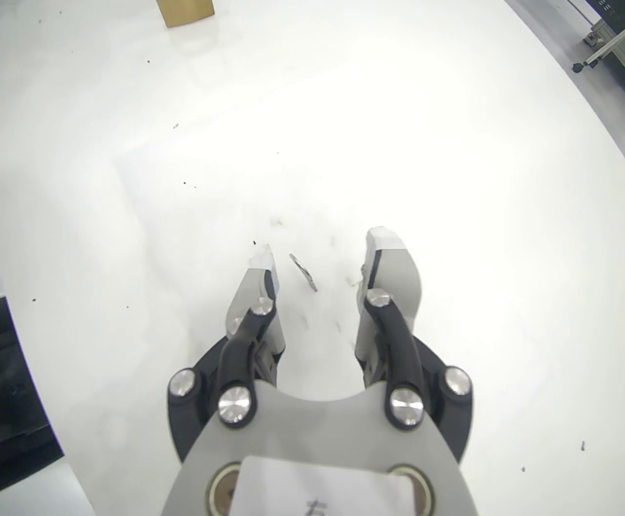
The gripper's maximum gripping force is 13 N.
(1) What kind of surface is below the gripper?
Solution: A smooth white surface with dark specks
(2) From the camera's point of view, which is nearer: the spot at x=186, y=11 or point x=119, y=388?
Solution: point x=119, y=388
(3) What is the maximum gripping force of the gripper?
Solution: The gripper's maximum gripping force is 13 N.
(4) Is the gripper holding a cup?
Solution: No, it isn't.
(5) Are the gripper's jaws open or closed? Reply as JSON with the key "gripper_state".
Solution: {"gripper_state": "open"}
